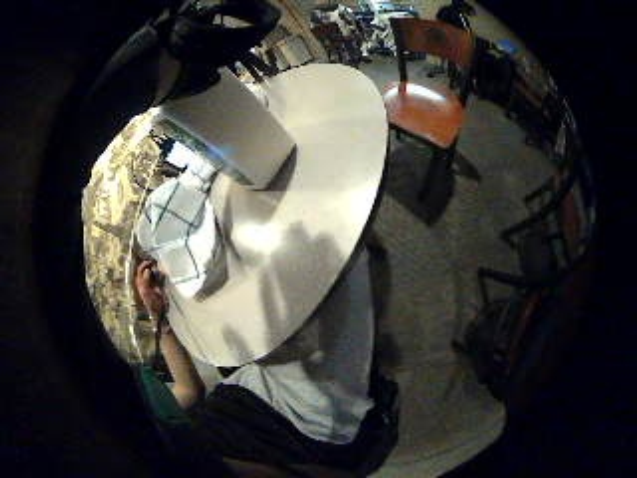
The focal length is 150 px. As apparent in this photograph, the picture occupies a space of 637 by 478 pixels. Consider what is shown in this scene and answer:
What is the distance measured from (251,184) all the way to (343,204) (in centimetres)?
9.1

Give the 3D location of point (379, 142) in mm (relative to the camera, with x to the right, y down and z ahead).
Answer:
(42, -66, 98)

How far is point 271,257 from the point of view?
113 mm

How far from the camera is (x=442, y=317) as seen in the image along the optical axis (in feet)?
2.013

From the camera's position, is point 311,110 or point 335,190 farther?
point 311,110

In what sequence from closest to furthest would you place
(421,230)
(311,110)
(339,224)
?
(339,224) → (311,110) → (421,230)

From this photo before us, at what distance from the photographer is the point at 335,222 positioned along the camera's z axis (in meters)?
0.097

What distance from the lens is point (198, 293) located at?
129mm

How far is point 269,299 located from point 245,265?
0.042 m

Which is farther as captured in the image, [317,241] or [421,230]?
[421,230]

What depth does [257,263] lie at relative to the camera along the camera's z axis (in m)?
0.119

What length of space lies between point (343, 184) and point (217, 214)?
0.174 meters

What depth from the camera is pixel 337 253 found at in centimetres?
9.1

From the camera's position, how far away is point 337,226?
95 millimetres

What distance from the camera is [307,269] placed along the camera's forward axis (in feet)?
0.320

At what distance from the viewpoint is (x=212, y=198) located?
0.194 m

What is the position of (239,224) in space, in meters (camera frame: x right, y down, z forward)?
(-0.089, -0.007, 0.148)

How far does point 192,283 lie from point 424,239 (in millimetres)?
949

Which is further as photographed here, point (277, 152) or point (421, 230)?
point (421, 230)

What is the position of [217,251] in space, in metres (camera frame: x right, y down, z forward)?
(-0.115, 0.024, 0.142)

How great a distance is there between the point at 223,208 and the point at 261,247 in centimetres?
10.4

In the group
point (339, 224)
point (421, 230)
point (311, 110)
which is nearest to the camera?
point (339, 224)

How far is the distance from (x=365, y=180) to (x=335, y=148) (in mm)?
45
